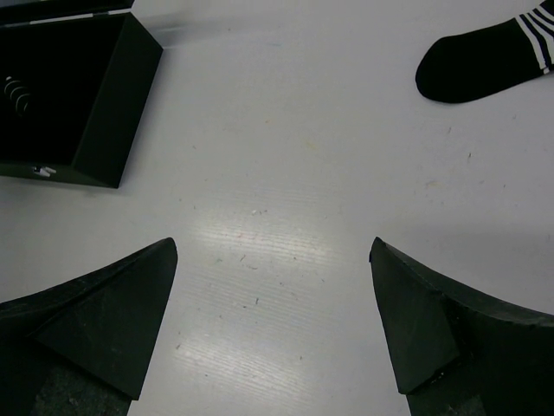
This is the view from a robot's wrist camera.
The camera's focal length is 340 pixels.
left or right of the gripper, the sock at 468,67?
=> That's right.
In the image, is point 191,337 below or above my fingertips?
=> Point 191,337 appears below the fingertips in the image.
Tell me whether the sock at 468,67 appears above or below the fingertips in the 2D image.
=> In the 2D image, the sock at 468,67 is above the fingertips.
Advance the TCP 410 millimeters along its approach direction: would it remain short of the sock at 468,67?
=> No
